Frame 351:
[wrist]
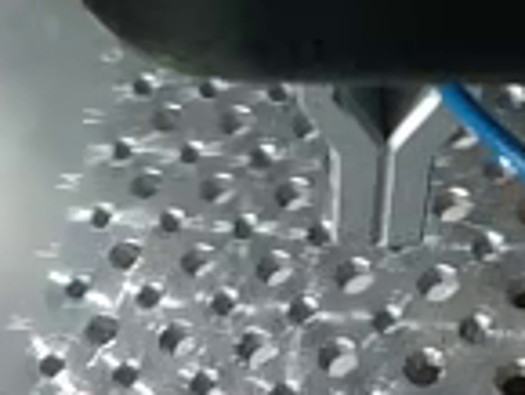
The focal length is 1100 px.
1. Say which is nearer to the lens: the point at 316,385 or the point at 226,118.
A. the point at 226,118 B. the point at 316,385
B
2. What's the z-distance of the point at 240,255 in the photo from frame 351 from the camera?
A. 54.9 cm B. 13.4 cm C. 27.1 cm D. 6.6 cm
C
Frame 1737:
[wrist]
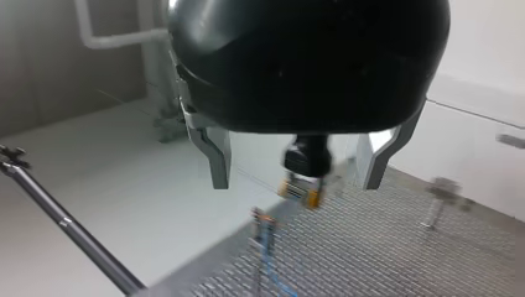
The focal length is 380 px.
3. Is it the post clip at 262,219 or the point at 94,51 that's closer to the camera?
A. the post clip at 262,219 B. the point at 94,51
A
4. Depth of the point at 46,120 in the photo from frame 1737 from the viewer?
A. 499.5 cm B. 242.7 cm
B
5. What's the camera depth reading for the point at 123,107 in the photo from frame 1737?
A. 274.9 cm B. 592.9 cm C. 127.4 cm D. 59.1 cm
A
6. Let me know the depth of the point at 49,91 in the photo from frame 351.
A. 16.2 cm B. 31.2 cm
B
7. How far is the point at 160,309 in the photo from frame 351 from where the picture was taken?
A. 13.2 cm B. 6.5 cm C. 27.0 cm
C
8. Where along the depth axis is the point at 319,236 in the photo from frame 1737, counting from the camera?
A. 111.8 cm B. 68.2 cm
B
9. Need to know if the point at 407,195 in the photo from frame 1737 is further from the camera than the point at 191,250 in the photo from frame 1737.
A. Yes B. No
B
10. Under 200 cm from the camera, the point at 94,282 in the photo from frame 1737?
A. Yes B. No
A
